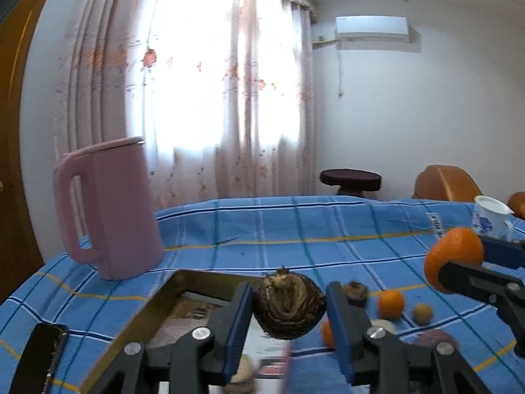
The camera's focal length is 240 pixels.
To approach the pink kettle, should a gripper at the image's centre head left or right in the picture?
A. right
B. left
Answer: B
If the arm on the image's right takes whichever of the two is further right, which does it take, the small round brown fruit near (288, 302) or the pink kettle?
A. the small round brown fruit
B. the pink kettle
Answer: A
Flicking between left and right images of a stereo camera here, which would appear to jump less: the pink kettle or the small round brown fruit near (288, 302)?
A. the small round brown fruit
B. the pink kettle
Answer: B
